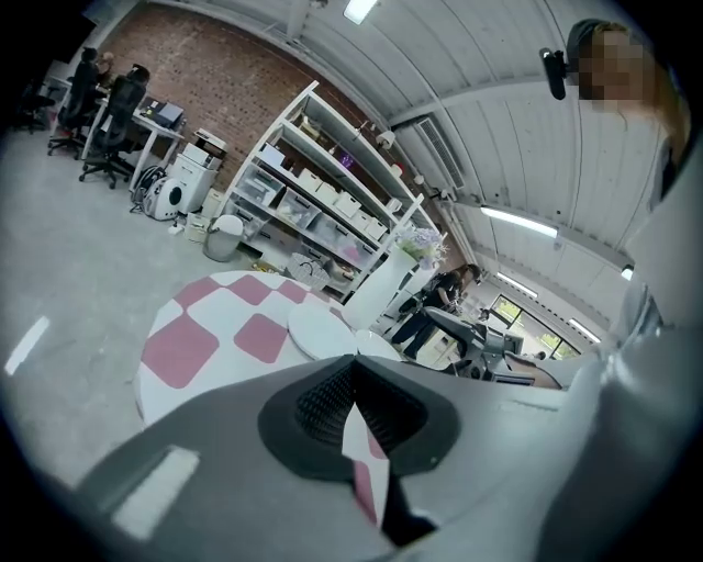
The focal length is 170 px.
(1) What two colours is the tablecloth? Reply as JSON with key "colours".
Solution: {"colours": ["pink", "white"]}
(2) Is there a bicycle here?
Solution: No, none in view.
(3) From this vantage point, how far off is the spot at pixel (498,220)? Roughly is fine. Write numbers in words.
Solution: two hundred fifty-five centimetres
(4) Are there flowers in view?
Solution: Yes, there are light purple flowers in a white vase.
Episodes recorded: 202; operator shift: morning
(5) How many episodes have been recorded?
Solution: 202 episodes
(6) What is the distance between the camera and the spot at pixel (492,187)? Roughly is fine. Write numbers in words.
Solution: one hundred ninety-seven centimetres
